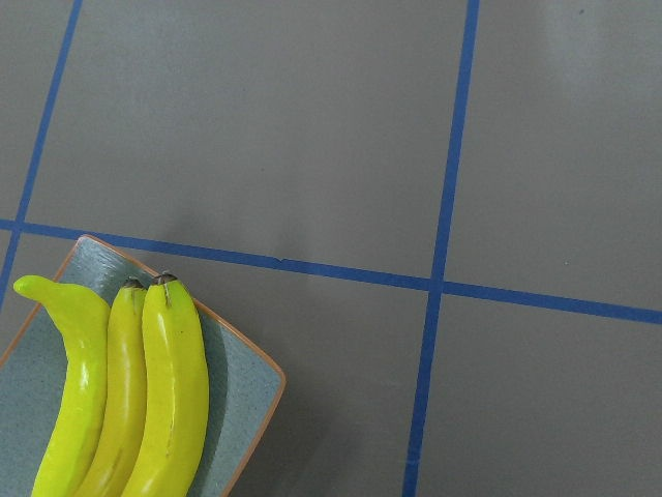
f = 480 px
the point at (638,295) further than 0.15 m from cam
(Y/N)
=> Y.
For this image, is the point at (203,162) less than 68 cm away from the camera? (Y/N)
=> Y.
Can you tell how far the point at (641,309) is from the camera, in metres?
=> 0.362 m.
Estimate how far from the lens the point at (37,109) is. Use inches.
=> 19.3 in.
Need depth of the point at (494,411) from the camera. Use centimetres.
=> 36.9 cm.
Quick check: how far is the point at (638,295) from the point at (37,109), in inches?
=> 22.8 in.
